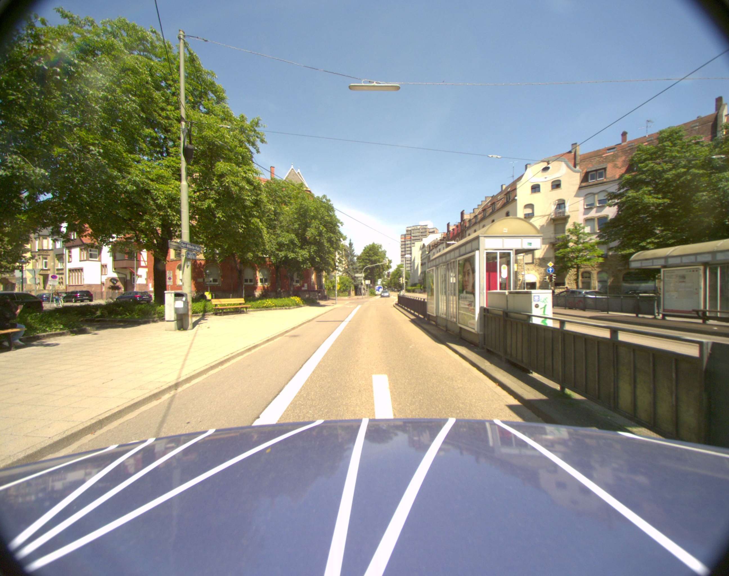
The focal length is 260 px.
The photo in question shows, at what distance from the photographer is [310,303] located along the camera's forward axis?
24400mm

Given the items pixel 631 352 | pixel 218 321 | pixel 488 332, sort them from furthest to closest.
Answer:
1. pixel 218 321
2. pixel 488 332
3. pixel 631 352

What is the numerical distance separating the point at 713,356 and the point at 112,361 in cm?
1361

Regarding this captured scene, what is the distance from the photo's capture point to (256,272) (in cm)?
3577

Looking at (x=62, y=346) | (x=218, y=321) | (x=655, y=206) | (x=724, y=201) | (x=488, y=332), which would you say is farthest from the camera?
(x=655, y=206)

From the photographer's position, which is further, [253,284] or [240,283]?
[253,284]

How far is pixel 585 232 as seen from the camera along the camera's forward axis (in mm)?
34446

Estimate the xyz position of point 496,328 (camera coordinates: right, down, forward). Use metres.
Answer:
(2.54, 0.74, 4.99)

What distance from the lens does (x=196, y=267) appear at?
30.6 meters

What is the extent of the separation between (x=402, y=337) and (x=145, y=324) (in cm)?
984

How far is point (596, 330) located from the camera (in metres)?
9.54

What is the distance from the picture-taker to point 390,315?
621 inches

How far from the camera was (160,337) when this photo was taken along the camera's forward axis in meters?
8.16

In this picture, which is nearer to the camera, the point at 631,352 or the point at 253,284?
the point at 631,352

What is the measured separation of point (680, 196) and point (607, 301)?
15622mm

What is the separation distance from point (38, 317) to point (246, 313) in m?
7.26

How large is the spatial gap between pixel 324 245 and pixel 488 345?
675 inches

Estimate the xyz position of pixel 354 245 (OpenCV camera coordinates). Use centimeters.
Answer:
(-259, -1029, 5836)

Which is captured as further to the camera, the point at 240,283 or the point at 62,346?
the point at 240,283

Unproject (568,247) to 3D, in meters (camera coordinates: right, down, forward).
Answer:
(25.84, -5.51, 32.68)

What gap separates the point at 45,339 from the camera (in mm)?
6769

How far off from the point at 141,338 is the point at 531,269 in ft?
144

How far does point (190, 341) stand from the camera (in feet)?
25.2
